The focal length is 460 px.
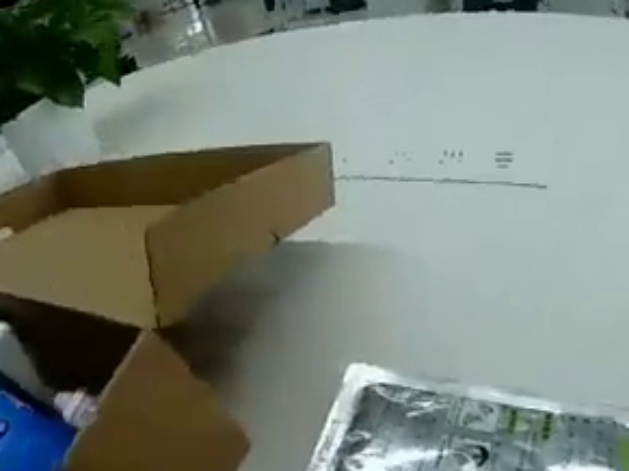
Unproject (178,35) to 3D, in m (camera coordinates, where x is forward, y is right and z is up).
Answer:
(4.895, -1.659, 2.397)

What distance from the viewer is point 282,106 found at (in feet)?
1.786

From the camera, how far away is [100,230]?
300 mm

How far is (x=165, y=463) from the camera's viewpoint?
0.147m

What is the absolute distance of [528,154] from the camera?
330 millimetres

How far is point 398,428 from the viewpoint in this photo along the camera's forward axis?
18.7 centimetres

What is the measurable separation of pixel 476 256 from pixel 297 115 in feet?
1.023

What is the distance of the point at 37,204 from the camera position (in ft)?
1.207

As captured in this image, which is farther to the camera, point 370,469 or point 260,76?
point 260,76

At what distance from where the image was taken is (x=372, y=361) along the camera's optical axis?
0.221 metres

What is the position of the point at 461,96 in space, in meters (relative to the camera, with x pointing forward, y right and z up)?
(0.443, 0.148, 0.149)

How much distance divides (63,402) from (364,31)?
0.752m

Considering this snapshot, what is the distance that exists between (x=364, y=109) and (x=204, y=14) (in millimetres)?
5247

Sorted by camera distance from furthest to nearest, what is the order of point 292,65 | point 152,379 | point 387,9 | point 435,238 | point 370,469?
point 387,9 > point 292,65 > point 435,238 > point 370,469 > point 152,379

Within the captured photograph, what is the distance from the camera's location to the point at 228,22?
4.778 metres

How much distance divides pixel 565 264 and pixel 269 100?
44.2 cm

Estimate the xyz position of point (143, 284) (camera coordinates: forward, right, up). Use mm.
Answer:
(191, -76, -20)

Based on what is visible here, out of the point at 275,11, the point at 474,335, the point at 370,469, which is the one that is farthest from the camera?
the point at 275,11

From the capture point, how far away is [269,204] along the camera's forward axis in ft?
0.665

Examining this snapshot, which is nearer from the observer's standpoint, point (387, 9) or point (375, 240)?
point (375, 240)

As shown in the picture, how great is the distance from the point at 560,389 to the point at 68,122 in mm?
725

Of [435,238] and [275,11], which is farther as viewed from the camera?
[275,11]

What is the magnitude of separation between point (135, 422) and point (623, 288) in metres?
0.244
